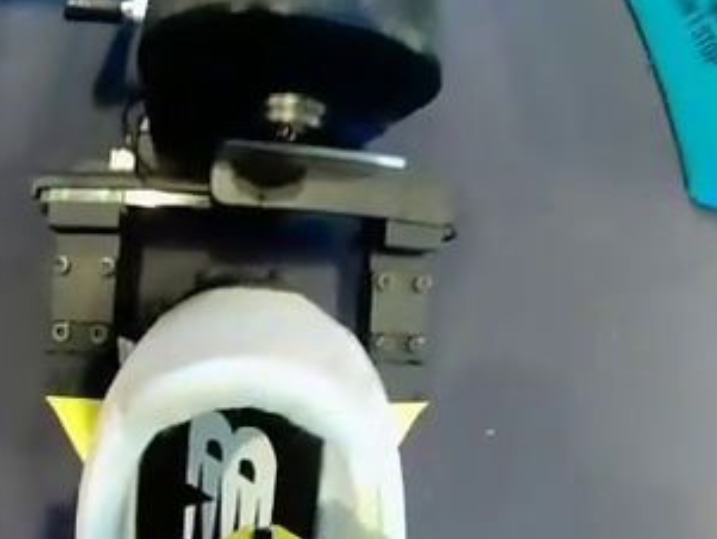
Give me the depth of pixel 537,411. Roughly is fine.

Roughly 22 cm.

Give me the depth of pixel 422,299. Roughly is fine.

Roughly 17 cm.

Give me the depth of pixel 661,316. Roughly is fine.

Roughly 26 cm.

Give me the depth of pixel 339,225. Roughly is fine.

Roughly 21 cm.

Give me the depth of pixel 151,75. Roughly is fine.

Roughly 10 cm.

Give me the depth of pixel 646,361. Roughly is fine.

Roughly 25 cm.

